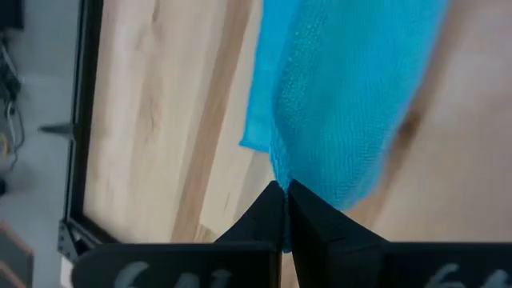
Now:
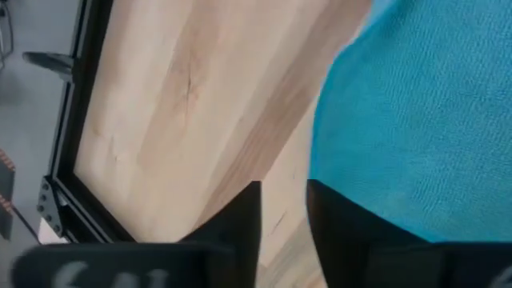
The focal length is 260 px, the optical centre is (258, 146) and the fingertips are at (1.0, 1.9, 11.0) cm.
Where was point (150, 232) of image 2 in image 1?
[145, 242]
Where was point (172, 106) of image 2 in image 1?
[144, 141]
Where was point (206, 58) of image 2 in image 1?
[159, 100]
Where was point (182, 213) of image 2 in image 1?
[164, 218]
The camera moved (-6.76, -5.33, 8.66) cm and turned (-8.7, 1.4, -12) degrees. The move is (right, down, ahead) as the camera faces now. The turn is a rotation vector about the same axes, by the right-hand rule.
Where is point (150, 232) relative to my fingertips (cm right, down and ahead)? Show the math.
Same point in image 1: (145, 242)
Lens distortion: small
With the camera's turn undone = (145, 242) rotated by (8.7, -1.4, 12) degrees = (129, 175)
Shift in y = 175 - 232 = -57 px
Pixels from centre = 175 - 146 = 29 px
Depth = (focal length * move down - pixels from centre * move ahead) / shift = (260 * (-5.33) - 29 * 8.66) / (-57) = (-1385.8 - 251.14) / (-57) = -1636.94 / (-57) = 28.7 cm
Right of the camera = (x - centre x) * depth / focal length = (150 - 258) * 28.7 / 260 = -11.9 cm
Down from the camera = (y - centre y) * depth / focal length = (232 - 146) * 28.7 / 260 = 9.5 cm
From the fingertips = (right, down, depth) - fingertips = (-11.9, 9.5, 28.7) - (1.0, 1.9, 11.0) = (-12.9, 7.6, 17.7) cm
Would closing now pinch that exact spot? no
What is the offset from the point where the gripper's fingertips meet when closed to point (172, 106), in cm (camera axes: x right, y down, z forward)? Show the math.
Same point in image 1: (144, 141)
Lens distortion: small
With the camera's turn undone = (144, 141) rotated by (8.7, -1.4, 12) degrees = (142, 76)
Shift in x = 142 - 172 = -30 px
Pixels from centre = 142 - 258 = -116 px
Depth = (focal length * move right - pixels from centre * move ahead) / shift = (260 * (-6.76) - (-116) * 8.66) / (-30) = (-1757.6 - (-1004.56)) / (-30) = -753.04 / (-30) = 25.1 cm
Right of the camera = (x - centre x) * depth / focal length = (172 - 258) * 25.1 / 260 = -8.3 cm
Down from the camera = (y - centre y) * depth / focal length = (106 - 146) * 25.1 / 260 = -3.9 cm
From the fingertips = (right, down, depth) - fingertips = (-8.3, -3.9, 25.1) - (1.0, 1.9, 11.0) = (-9.3, -5.8, 14.1) cm
Would closing now pinch that exact spot? no
